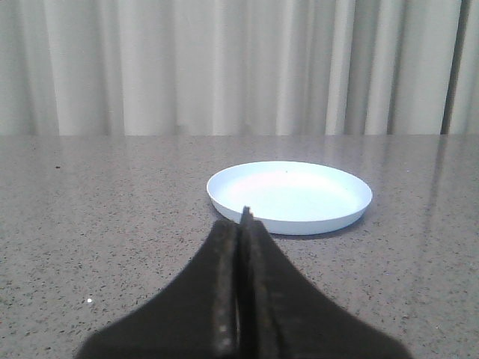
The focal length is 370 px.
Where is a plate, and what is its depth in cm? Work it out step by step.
Location: (296, 197)
Edge pixels: (208, 193), (370, 202)
Size in pixels = √((370 - 208)² + (202 - 193)²) = 162 px
Actual size ≈ 17.3 cm
Depth = focal length · actual size / size in pixels = 370 · 17.3 / 162 = 39.5 cm
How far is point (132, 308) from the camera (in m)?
0.252
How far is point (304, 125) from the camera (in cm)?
77.3
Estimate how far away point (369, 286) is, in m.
0.277
